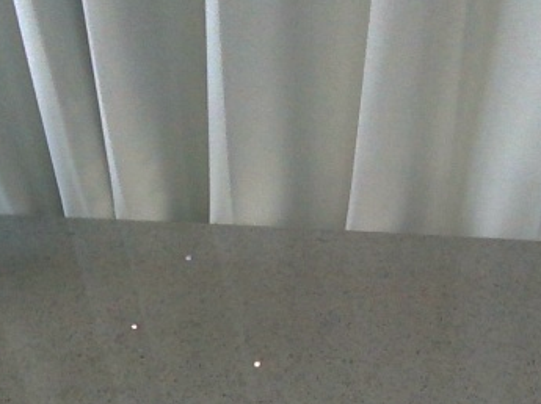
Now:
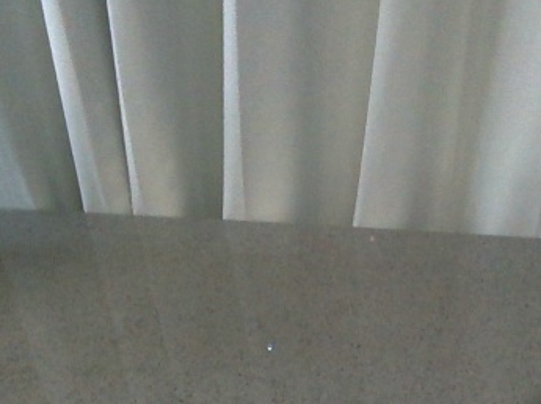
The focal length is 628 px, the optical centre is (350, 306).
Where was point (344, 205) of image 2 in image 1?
[336, 208]
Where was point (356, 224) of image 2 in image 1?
[349, 228]
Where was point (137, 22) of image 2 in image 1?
[114, 18]
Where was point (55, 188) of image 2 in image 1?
[34, 192]
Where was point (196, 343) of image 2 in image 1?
[179, 360]
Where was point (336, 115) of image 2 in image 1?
[326, 114]
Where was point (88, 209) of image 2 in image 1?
[69, 213]
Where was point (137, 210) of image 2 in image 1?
[120, 215]
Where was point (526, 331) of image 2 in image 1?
[527, 343]
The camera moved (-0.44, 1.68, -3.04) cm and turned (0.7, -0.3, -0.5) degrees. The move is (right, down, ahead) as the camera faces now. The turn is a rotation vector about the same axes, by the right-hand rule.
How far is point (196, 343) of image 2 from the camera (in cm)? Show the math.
In image 1: (179, 360)
Lens distortion: small
Without the rotation = (179, 360) rotated by (-0.7, 0.3, 0.5) degrees = (182, 366)
Parallax in y = 366 - 343 = 23 px
Pixels from centre = 366 - 306 = 60 px
Depth = (focal length * move down - pixels from centre * move ahead) / parallax = (628 * 1.68 - 60 * (-3.04)) / 23 = (1055.04 - (-182.4)) / 23 = 1237.44 / 23 = 53.8 cm
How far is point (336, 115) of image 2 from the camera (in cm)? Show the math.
In image 1: (326, 114)
Lens distortion: small
Without the rotation = (326, 114) rotated by (-0.7, 0.3, 0.5) degrees = (331, 122)
Parallax in y = 122 - 115 = 7 px, too small to triangulate
Depth ~ 67.6 cm
